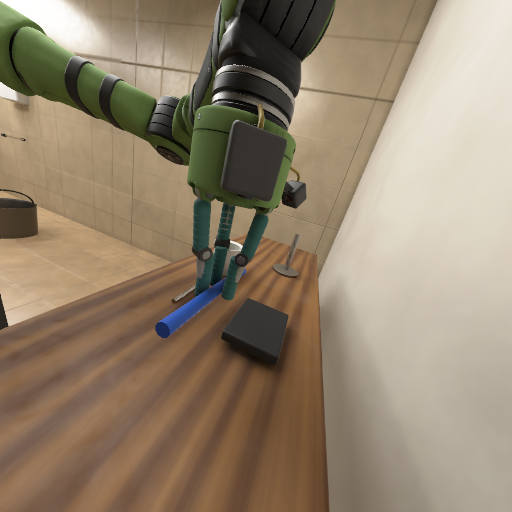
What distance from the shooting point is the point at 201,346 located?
0.864 feet

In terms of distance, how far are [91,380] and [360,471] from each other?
491 millimetres

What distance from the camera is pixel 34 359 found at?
19.5 cm

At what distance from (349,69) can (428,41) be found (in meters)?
0.427

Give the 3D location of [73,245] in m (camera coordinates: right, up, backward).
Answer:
(-1.937, 0.111, -1.903)

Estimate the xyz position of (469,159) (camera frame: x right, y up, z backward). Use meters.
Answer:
(0.424, 0.192, -0.356)

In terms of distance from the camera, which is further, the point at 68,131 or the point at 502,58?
the point at 68,131

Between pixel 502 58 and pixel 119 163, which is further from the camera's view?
pixel 119 163

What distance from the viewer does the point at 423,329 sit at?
318 millimetres

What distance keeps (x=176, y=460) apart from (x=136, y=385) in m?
0.083

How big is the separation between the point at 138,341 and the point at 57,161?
3380 millimetres

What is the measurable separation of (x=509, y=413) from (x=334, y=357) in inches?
20.36

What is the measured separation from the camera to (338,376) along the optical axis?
1.867 feet

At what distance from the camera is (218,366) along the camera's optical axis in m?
0.242

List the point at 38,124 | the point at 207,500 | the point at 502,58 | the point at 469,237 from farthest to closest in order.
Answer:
the point at 38,124 → the point at 502,58 → the point at 469,237 → the point at 207,500

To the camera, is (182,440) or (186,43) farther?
(186,43)

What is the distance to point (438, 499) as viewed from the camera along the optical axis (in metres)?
0.212

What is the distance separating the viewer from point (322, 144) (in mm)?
1378

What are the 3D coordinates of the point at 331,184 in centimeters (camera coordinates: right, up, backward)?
(60.1, 56.9, -142.7)

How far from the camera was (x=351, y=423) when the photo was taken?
16.57 inches

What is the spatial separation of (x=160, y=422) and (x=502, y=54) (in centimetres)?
85.8

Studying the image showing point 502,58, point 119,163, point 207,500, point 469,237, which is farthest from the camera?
point 119,163

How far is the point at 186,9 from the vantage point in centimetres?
142.5
